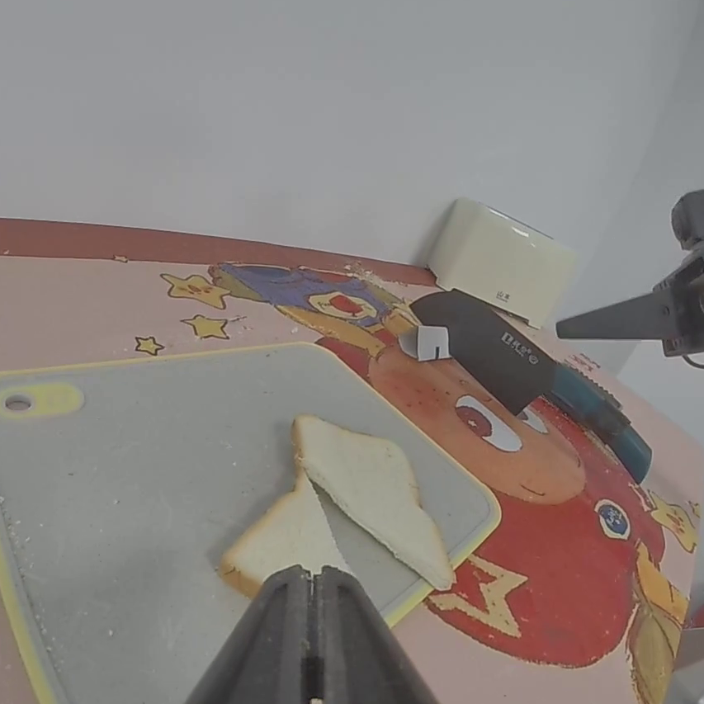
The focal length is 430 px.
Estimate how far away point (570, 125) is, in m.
0.836
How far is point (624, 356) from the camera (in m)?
1.261
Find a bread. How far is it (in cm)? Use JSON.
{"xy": [366, 474], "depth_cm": 22.4}
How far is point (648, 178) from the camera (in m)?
1.193
